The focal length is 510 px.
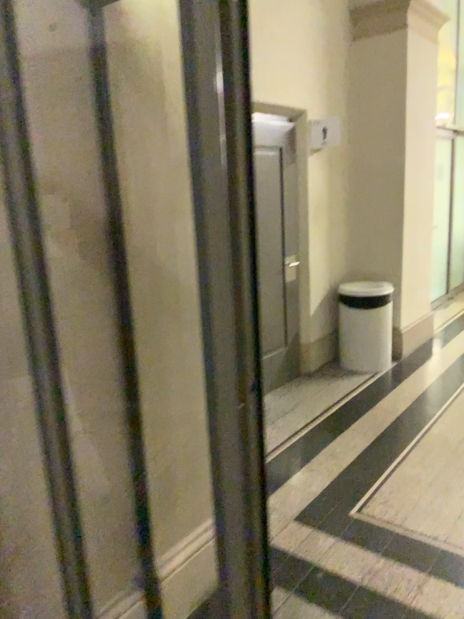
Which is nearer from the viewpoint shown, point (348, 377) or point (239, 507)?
point (239, 507)

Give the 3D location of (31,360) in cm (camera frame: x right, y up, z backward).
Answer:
(-42, -12, -107)

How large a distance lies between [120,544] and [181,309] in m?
0.82

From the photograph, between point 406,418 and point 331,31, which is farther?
point 331,31

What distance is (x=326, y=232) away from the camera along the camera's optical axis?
4516mm

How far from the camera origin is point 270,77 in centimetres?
358

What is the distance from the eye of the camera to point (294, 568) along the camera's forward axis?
86.7 inches

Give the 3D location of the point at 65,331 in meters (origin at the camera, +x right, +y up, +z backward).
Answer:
(-0.47, -0.08, -1.44)

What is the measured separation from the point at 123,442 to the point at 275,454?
64.2 inches

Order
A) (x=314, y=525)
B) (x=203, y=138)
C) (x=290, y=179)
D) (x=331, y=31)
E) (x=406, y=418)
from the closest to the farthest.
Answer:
(x=203, y=138), (x=314, y=525), (x=406, y=418), (x=290, y=179), (x=331, y=31)

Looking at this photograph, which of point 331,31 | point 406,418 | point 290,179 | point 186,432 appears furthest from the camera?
point 331,31

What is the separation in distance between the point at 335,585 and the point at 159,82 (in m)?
2.02

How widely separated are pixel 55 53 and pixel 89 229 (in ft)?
1.55

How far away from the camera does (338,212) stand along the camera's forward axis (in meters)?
4.70

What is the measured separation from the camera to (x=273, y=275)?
159 inches

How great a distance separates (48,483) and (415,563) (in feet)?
5.69

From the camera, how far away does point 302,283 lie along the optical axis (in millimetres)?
4242

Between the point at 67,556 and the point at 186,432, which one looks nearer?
the point at 67,556

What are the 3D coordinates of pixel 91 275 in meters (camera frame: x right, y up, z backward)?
(-0.41, 0.08, -1.50)

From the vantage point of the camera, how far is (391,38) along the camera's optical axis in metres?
4.19

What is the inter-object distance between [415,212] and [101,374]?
13.4ft

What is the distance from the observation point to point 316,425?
3.53m

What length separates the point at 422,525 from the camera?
2430 mm
